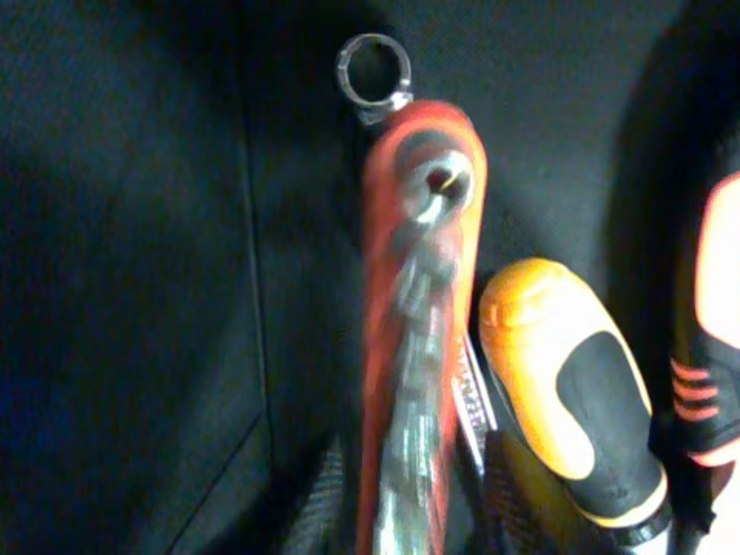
How much distance separates the camera from the spot at (94, 142)? -> 12.4cm
Tell me the distance from the viewpoint to the screwdriver @ (569, 403). -> 9.8cm
Tell which is farther away: the spot at (548, 350) or the spot at (247, 97). -> The spot at (247, 97)
How far does the spot at (418, 147) lie from the point of view of this shot? -> 8.2cm
Work out how far the spot at (589, 158) is from the camera's viewpoint. -> 10.9cm
Depth estimate for the spot at (676, 355), please. -> 10.4cm
